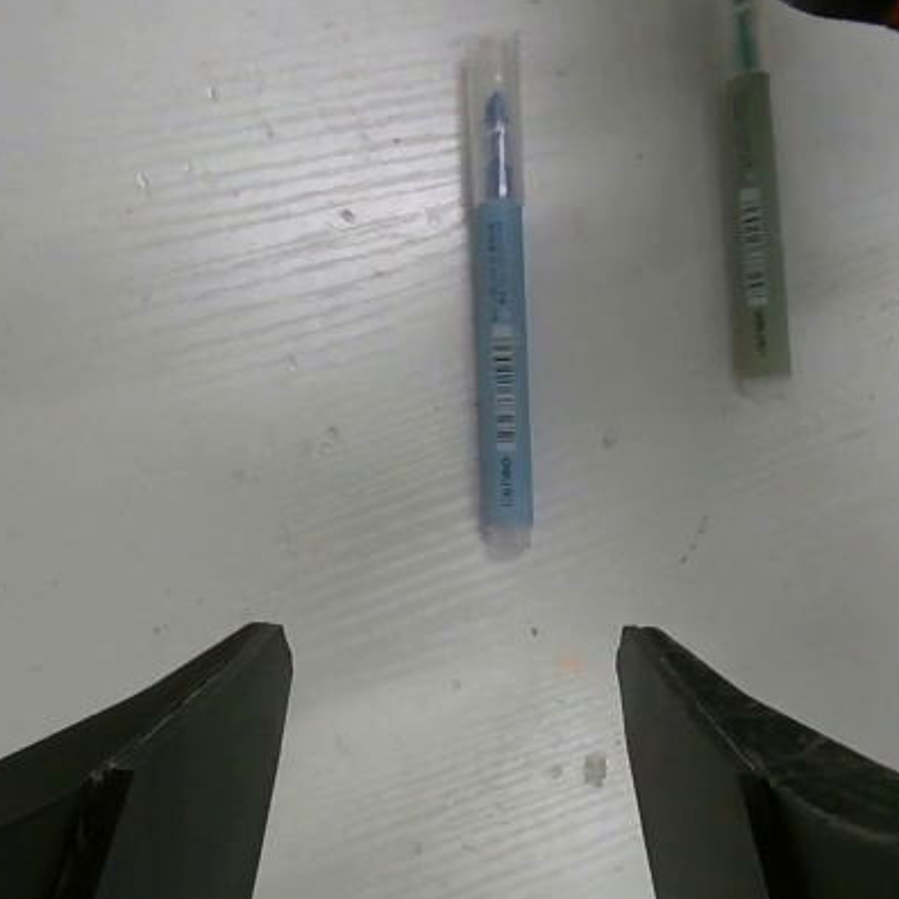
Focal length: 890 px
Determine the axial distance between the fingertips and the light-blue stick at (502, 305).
Approximately 96 mm.
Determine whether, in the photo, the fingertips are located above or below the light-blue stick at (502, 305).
Below.
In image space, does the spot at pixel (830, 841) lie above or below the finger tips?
Below.
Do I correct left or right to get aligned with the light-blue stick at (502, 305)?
Right.
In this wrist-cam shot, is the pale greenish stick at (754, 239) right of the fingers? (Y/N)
Y.
